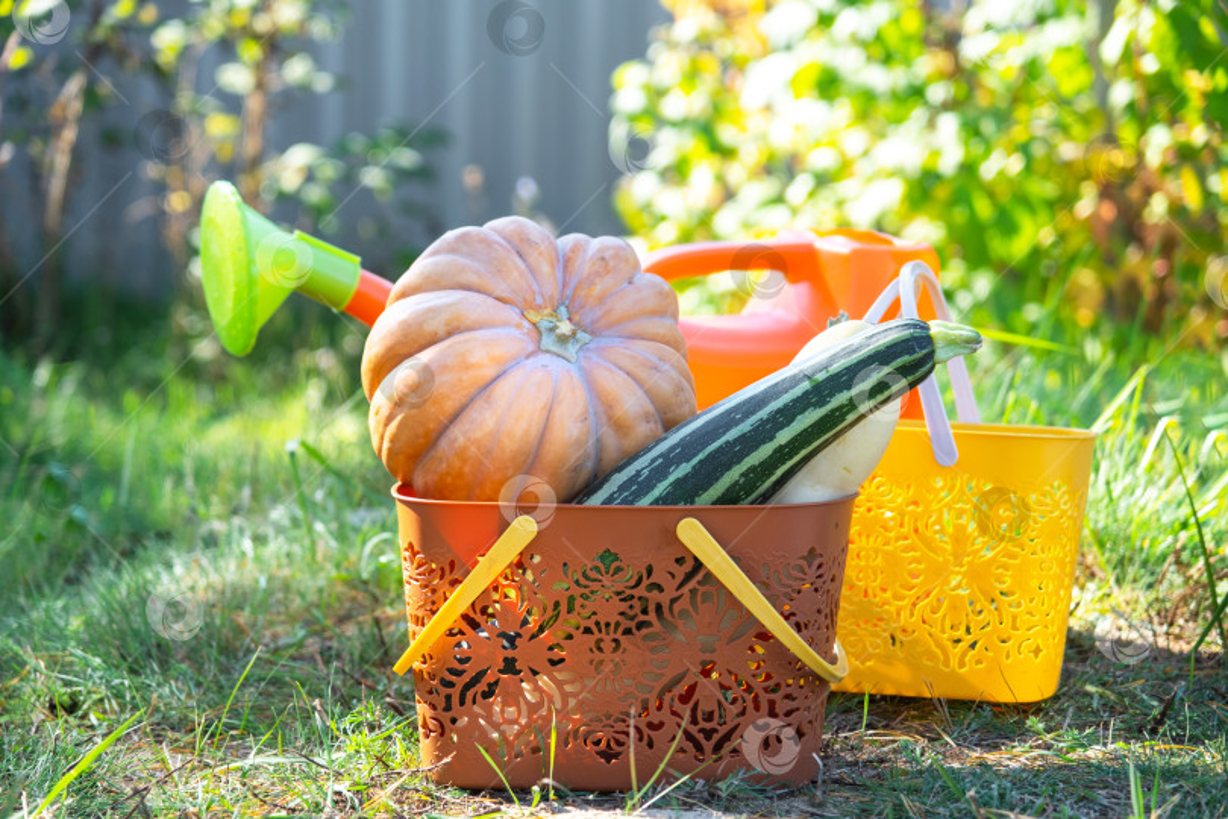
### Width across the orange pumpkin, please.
Just about 19.8 cm.

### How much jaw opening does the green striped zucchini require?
It measures about 5.6 cm.

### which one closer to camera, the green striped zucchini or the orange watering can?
The green striped zucchini sits closer.

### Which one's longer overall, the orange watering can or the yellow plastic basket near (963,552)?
The orange watering can is the larger one.

